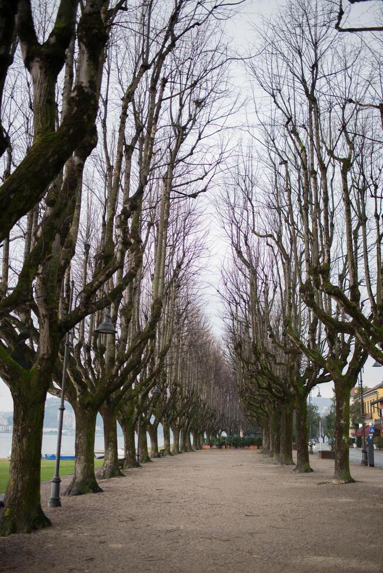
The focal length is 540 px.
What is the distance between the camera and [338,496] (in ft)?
43.0

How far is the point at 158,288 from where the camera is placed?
633 inches

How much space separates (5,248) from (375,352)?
8.90m

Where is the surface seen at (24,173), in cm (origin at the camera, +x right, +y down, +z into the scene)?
(-150, -102, 489)

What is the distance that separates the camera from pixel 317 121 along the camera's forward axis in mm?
14562

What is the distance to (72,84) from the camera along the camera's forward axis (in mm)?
11359

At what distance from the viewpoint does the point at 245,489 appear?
15203 millimetres

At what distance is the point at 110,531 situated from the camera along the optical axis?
341 inches

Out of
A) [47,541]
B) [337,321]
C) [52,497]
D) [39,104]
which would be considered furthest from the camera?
[337,321]

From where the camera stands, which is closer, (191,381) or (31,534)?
(31,534)

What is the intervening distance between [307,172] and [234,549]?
1155cm

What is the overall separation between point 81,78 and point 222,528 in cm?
717

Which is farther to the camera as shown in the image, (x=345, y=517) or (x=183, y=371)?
(x=183, y=371)

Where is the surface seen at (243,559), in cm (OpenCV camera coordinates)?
(66, 344, 679)

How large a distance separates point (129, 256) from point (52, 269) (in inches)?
325

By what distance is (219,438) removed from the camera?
71500 mm

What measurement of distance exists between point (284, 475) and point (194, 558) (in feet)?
43.8

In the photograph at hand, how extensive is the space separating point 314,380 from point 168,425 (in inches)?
886

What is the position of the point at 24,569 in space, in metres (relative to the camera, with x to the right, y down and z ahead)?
(-1.94, 3.30, 6.30)

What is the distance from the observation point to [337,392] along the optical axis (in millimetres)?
15766

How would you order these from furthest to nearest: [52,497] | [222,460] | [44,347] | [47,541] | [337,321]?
[222,460], [337,321], [52,497], [44,347], [47,541]

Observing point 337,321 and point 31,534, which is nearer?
point 31,534

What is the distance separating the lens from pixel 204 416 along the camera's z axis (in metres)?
59.5
